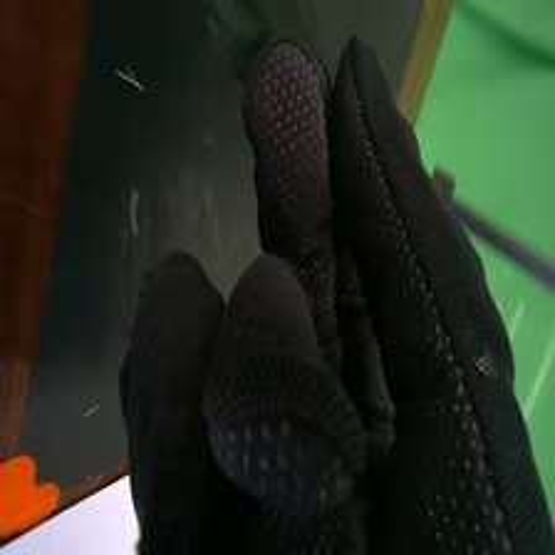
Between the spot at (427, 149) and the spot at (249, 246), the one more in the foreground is the spot at (249, 246).
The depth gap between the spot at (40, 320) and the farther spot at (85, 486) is 0.033 metres.
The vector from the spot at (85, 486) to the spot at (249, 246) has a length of 0.102 metres.
